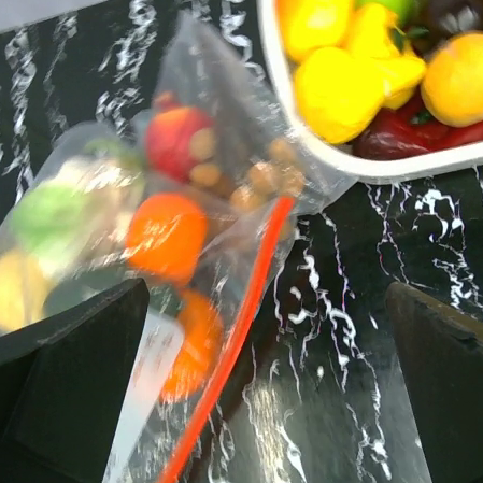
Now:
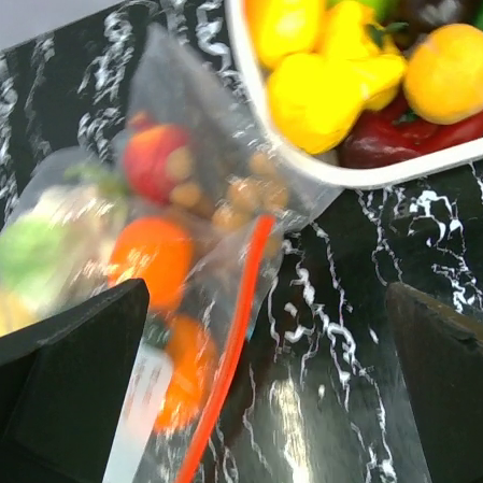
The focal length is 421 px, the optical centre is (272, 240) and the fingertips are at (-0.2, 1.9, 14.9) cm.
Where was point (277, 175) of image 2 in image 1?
[297, 161]
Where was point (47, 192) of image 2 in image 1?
[71, 160]
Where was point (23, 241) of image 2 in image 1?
[46, 205]
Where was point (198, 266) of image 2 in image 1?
[213, 242]
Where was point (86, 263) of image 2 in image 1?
[104, 232]
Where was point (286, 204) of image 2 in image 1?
[304, 188]
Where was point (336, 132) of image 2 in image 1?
[357, 124]
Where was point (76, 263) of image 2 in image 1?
[95, 231]
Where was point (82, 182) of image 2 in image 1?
[104, 154]
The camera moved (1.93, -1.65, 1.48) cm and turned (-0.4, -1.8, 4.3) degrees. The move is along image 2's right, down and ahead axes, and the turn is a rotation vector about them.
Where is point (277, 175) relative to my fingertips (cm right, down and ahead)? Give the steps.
Same point in image 1: (297, 161)
Lens distortion: small
With the camera's turn undone = (297, 161) rotated by (0.4, 1.8, -4.3) degrees = (304, 156)
Disparity in x = 304 - 277 = 27 px
Pixels from centre = 304 - 272 = 32 px
Depth = (focal length × move right - pixels from centre × move ahead) / disparity = (421 × 1.93 - 32 × 1.48) / 27 = (812.53 - 47.36) / 27 = 765.17 / 27 = 28.3 cm
Right of the camera = (x - centre x) × depth / focal length = (277 - 272) × 28.3 / 421 = 0.3 cm
Down from the camera = (y - centre y) × depth / focal length = (175 - 240) × 28.3 / 421 = -4.4 cm
Offset = (right, down, depth) - fingertips = (0.3, -4.4, 28.3) - (-0.2, 1.9, 14.9) = (0.5, -6.3, 13.4) cm
Between the fingers? no
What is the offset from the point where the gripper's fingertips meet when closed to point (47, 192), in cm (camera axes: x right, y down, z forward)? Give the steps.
Same point in image 1: (71, 160)
Lens distortion: small
With the camera's turn undone = (71, 160) rotated by (0.4, 1.8, -4.3) degrees = (81, 173)
Disparity in x = 81 - 47 = 34 px
Pixels from centre = 81 - 272 = -191 px
Depth = (focal length × move right - pixels from centre × move ahead) / disparity = (421 × 1.93 - (-191) × 1.48) / 34 = (812.53 - (-282.68)) / 34 = 1095.21 / 34 = 32.2 cm
Right of the camera ≈ -17.4 cm
Down from the camera ≈ -3.8 cm
Offset = (right, down, depth) - fingertips = (-17.4, -3.8, 32.2) - (-0.2, 1.9, 14.9) = (-17.2, -5.7, 17.3) cm
Between the fingers? no
